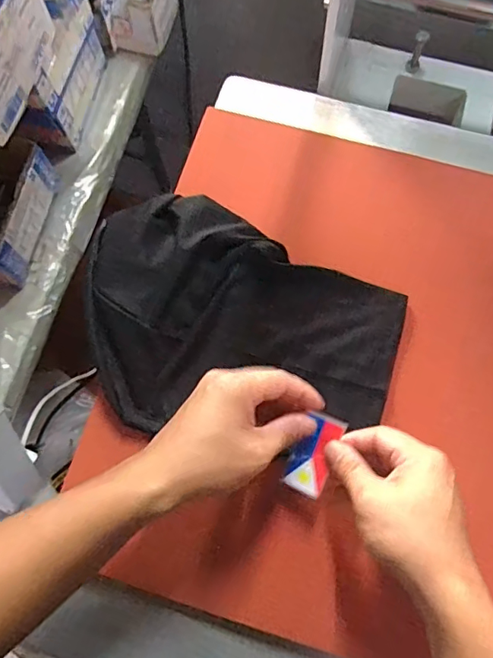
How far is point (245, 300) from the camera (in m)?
0.431
